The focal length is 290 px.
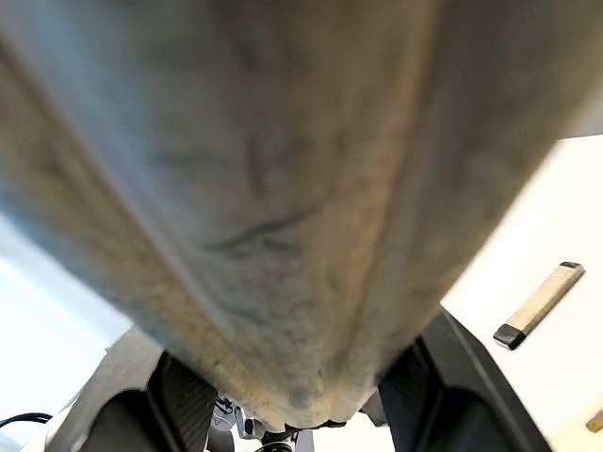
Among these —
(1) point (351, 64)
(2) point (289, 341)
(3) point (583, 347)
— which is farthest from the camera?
(3) point (583, 347)

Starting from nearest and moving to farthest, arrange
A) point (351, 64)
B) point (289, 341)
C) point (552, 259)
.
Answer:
point (351, 64) → point (289, 341) → point (552, 259)

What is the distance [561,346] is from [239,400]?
0.378m

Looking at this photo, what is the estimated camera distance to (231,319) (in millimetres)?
54

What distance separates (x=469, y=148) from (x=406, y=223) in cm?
1.2

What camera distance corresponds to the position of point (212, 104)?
3.5 centimetres

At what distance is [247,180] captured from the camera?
3.7cm

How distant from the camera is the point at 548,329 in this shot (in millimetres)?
326

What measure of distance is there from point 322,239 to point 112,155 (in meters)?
0.030

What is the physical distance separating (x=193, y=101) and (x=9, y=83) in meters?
0.025

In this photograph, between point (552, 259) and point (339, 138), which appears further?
point (552, 259)

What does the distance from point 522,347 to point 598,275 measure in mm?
121

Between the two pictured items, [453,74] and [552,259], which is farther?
[552,259]

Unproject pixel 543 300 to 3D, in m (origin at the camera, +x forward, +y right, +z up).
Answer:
(0.341, 0.291, -0.068)

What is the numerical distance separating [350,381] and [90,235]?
64 millimetres

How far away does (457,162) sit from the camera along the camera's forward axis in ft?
0.121

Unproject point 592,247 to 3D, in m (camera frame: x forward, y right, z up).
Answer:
(0.355, 0.368, -0.004)

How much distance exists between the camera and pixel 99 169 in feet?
0.123

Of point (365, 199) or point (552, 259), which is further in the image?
point (552, 259)

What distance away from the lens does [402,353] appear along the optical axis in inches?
2.50

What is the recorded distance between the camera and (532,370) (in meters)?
0.307

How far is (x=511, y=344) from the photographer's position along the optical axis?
34.0 centimetres

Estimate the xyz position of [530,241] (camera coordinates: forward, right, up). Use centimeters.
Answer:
(43.7, 35.4, 0.3)
